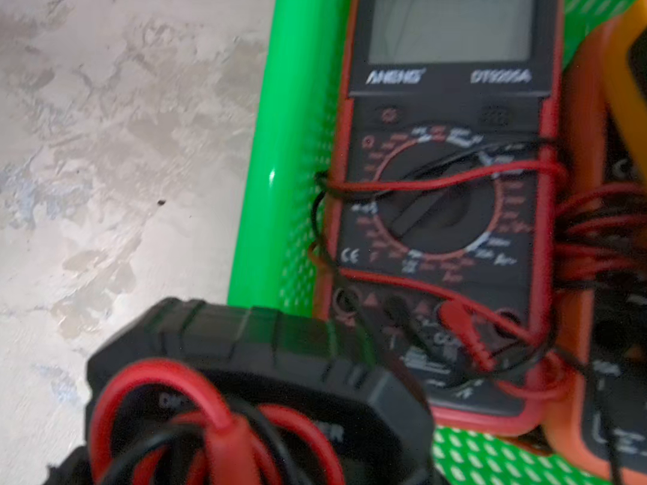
delta depth the spot at pixel column 294, row 247 vs the spot at pixel column 374, row 398? I need it in m. Return JSON.
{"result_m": 0.087}

Distance of the spot at pixel column 128, row 336 from the lens? I need it in m. Return JSON.
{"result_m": 0.071}

Does the spot at pixel column 175, row 235 lie farther from the camera than the spot at pixel column 411, row 355? Return JSON.
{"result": true}

What's the camera depth reading for the spot at pixel column 320, row 348? I need it in m. Return JSON.
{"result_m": 0.079}

I want to know how far the spot at pixel column 254, row 260 is from the camera. I need it in m. Return JSON.
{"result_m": 0.144}

